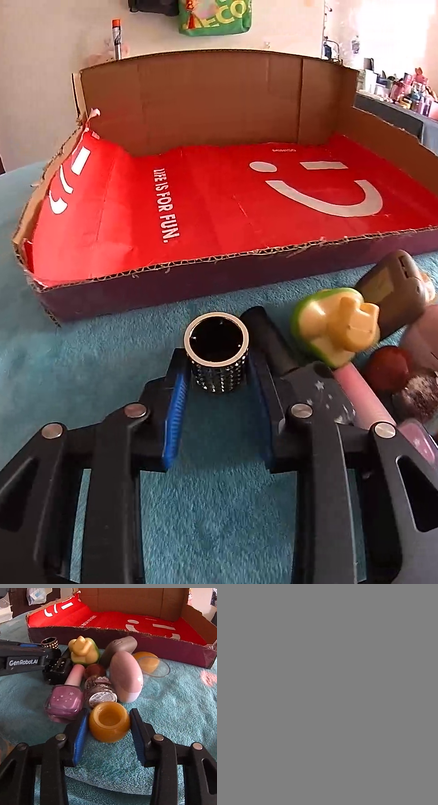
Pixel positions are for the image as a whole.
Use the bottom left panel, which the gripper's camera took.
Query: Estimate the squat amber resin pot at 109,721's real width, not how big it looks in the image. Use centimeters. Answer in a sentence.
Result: I'd put it at 3.3 cm.
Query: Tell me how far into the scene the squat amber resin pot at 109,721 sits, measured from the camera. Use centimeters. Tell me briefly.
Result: About 11.0 cm.
